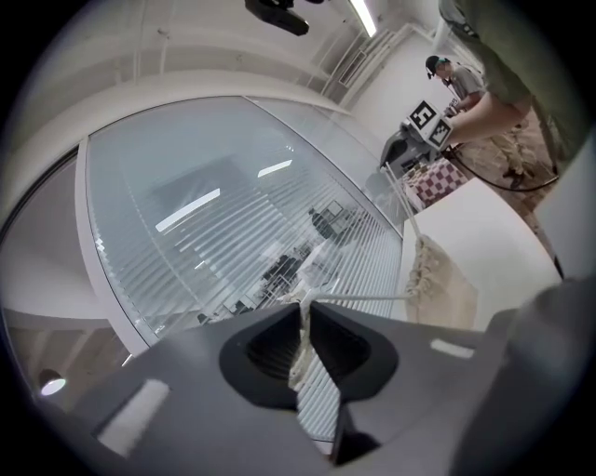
**Question:** How much farther from the camera is the spot at pixel (413, 192) than the spot at pixel (348, 217)? Reply in plain English.
**Answer:** My estimate is 19.6 inches.

**Question:** Compare the spot at pixel (204, 276) with the spot at pixel (391, 326): which one is closer to the camera? Reply in plain English.
**Answer:** It's the spot at pixel (391, 326).

**Question:** Distance from camera: which is greater, the spot at pixel (197, 247) or the spot at pixel (285, 275)? Reply in plain English.
**Answer:** The farther one is the spot at pixel (285, 275).

**Question:** Checking: how far is the spot at pixel (256, 297) from my camera right now? Reply in plain English.
**Answer:** About 13.2 inches from the camera.

**Question:** How far is the spot at pixel (348, 217) from the spot at pixel (204, 276)? Reply in plain English.
**Answer:** Around 23.8 inches, point to point.

